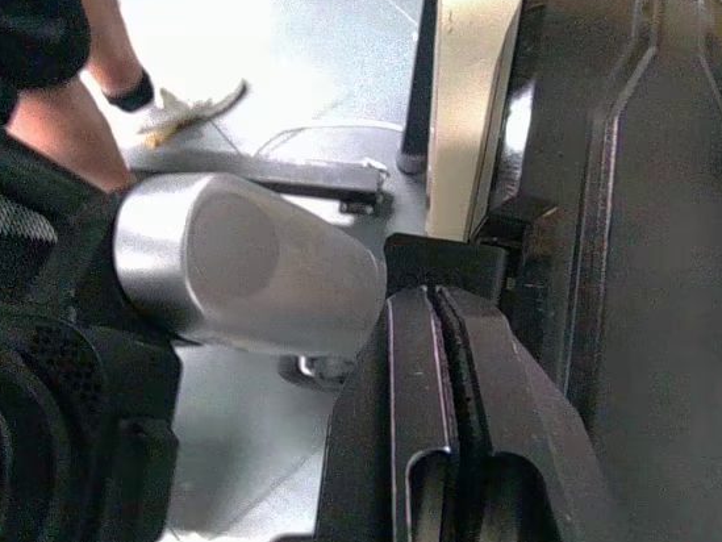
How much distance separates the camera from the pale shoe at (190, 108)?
Depth: 106.3 cm.
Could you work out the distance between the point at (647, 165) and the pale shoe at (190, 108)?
My estimate is 106.5 cm.
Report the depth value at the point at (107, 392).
Looks like 20.4 cm.
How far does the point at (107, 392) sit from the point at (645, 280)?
Around 19.3 cm, point to point.
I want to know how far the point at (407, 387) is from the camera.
It's 6.8 cm away.
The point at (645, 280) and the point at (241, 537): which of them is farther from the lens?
The point at (241, 537) is more distant.
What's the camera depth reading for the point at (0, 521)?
Around 15.7 cm.
